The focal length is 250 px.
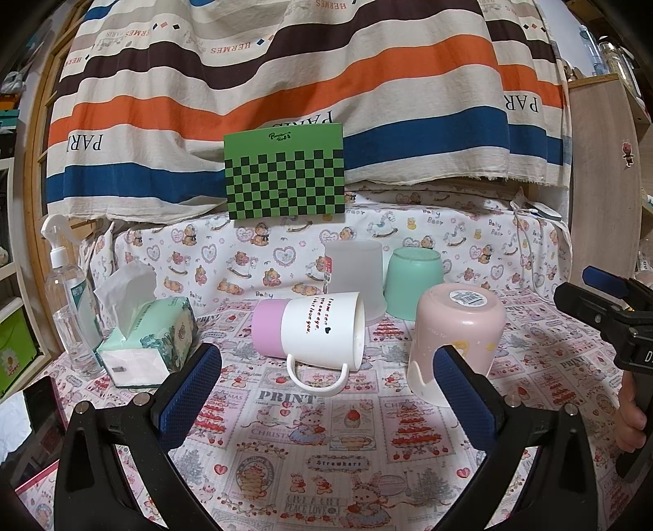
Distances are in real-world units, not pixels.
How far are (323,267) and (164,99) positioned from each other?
0.419m

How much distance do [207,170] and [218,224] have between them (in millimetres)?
108

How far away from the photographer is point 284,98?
0.365 metres

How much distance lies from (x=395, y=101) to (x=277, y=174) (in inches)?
9.12

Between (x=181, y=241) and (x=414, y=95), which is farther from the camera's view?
(x=181, y=241)

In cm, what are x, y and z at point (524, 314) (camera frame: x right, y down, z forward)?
(33.2, 6.9, 31.7)

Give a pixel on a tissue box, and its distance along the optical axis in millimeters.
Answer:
(143, 347), 196 millimeters

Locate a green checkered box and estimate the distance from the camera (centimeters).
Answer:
(285, 175), 33.3 centimeters

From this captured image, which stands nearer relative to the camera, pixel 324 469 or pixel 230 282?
pixel 324 469

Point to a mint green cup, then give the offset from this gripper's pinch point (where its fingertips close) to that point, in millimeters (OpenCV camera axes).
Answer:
[412,286], offset (120, -16, 199)

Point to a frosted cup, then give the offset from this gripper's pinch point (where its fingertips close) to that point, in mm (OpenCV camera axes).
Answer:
(355,273), offset (41, -33, 205)

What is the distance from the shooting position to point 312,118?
40.7 centimetres

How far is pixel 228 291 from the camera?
0.412 metres

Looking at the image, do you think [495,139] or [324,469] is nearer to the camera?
[324,469]

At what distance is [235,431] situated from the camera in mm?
168

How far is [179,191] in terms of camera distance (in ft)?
1.261

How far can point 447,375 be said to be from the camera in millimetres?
87

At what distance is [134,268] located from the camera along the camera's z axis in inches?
9.48

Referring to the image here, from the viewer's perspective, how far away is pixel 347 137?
1.373 ft

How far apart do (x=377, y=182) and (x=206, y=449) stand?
0.458 metres

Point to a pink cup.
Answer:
(455, 339)

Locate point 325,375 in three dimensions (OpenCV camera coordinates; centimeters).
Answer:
(0.0, 10.5, 24.3)
